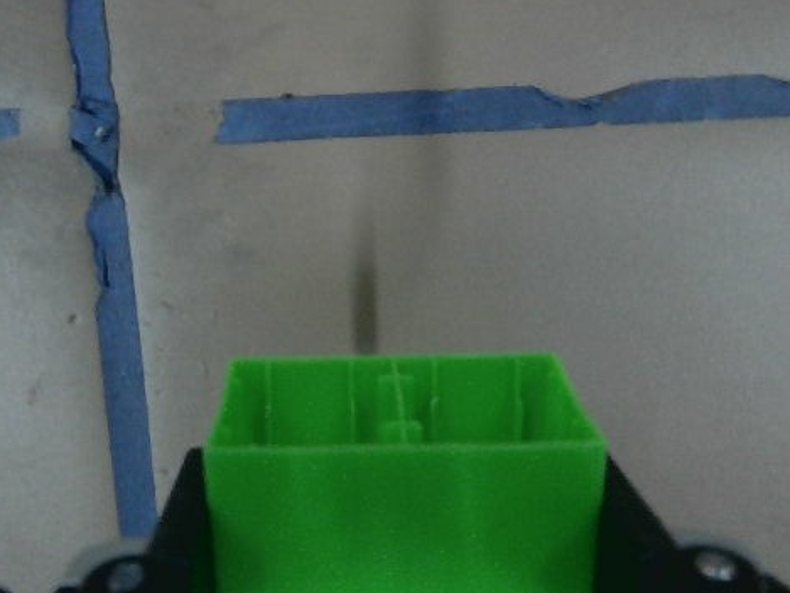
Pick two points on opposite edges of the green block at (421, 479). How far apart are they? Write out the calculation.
Actual size ≈ 6.2 cm
Edges: (206, 479), (603, 479)
Size in the image = 603 - 206 = 397 px
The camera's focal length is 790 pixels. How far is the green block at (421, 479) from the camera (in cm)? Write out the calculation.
Distance from the camera = focal length * actual size / size in the image = 790 * 6.2 / 397 = 12.3 cm
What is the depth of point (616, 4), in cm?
17.8
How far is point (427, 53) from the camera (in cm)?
17.9
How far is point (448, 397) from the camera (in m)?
0.14
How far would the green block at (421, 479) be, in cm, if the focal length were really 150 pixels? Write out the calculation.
Distance from the camera = focal length * actual size / size in the image = 150 * 6.2 / 397 = 2.3 cm
